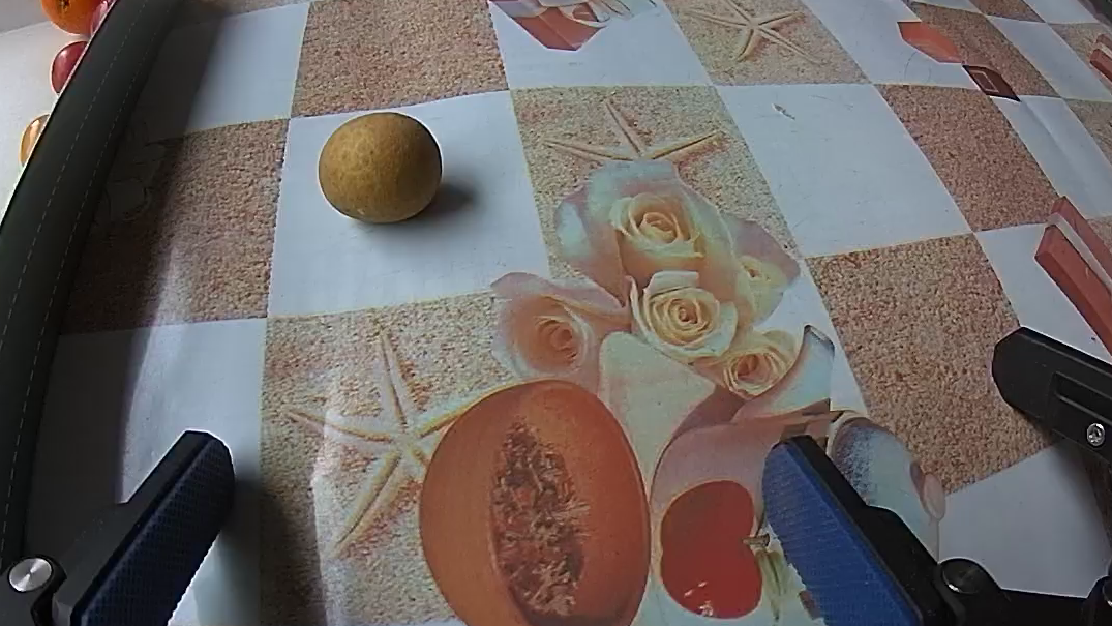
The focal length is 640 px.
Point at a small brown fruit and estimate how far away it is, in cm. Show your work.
Position in the image: (377, 168)
Endpoints: (319, 167), (441, 167)
Size in pixels = 441 - 319 = 122 px
Actual size: about 2.7 cm
Distance = focal length * actual size / size in pixels = 640 * 2.7 / 122 = 14.2 cm
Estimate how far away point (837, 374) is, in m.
0.12
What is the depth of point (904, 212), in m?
0.15
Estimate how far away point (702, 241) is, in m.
0.14
